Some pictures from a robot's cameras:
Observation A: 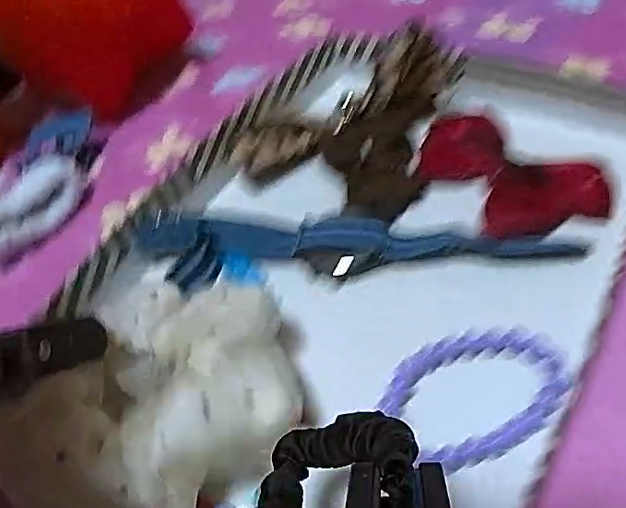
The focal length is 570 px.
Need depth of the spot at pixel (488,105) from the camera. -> around 33.5 cm
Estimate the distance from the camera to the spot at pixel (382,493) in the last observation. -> around 11.4 cm
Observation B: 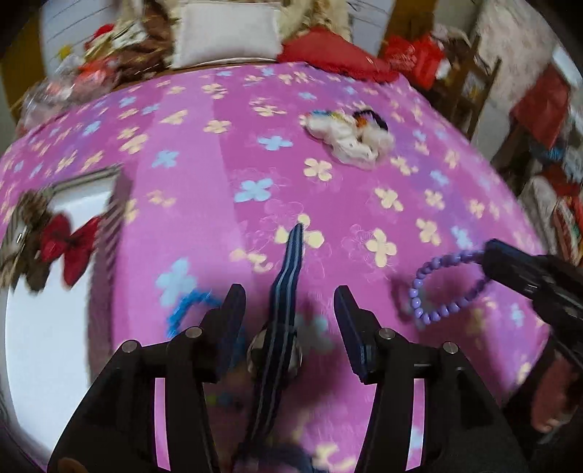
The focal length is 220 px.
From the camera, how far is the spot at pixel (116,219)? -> around 17.0 cm
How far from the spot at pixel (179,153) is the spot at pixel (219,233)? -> around 13.9 cm
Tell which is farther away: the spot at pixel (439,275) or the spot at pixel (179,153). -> the spot at pixel (179,153)
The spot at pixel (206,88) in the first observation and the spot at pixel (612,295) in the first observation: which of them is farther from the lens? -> the spot at pixel (206,88) in the first observation
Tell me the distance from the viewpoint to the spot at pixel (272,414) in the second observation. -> around 11.9 cm
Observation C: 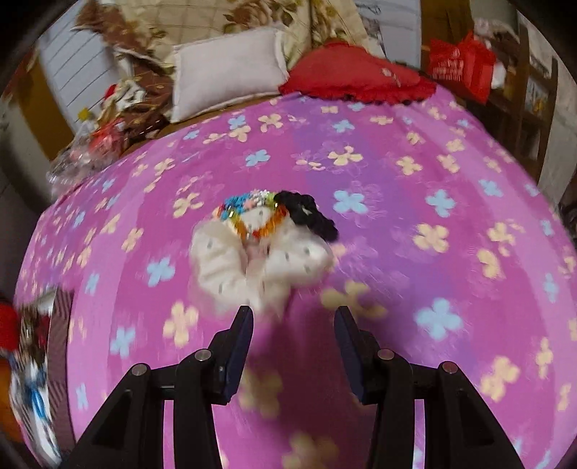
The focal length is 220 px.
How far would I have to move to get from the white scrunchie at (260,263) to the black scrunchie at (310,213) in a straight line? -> around 5.5 cm
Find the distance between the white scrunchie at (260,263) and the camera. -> around 16.3 cm
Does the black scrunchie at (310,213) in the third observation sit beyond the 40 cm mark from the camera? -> no
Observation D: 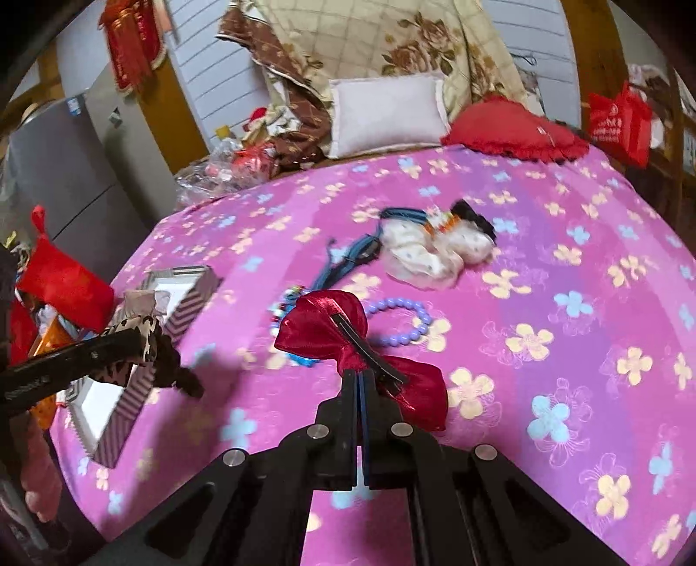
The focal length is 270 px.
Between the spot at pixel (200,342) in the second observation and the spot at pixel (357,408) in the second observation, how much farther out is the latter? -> around 6.0 cm
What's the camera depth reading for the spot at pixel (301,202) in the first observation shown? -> around 31.1 cm
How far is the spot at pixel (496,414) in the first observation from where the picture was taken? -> around 20.1 cm
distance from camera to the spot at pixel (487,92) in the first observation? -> around 33.4 cm
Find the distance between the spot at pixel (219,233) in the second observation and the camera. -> around 19.8 cm
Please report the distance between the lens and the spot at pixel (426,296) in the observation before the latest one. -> around 16.1 cm
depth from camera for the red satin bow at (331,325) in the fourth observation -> around 14.5 cm
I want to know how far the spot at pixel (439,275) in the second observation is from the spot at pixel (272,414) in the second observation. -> around 21.6 cm
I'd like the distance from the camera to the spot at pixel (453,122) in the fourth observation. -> around 67.6 cm
